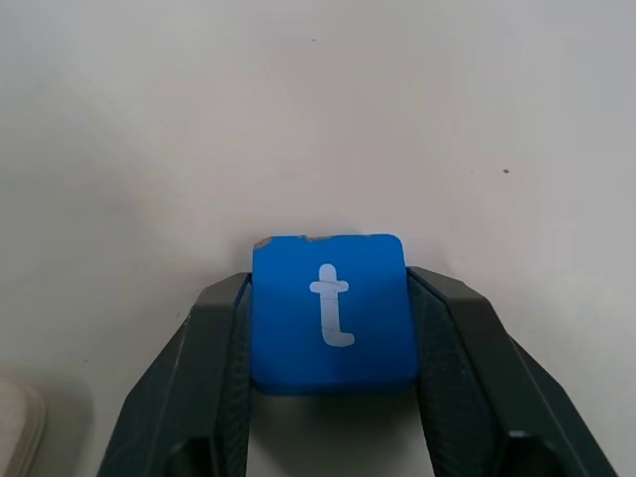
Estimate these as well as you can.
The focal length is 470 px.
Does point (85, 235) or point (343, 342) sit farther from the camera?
Point (85, 235).

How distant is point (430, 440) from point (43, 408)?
~7.4 cm.

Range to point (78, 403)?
~9.2 cm.

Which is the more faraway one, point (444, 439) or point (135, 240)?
Point (135, 240).

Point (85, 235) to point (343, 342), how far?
~6.7 cm.

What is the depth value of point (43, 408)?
~9.0 cm.

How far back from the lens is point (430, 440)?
~8.0 cm.

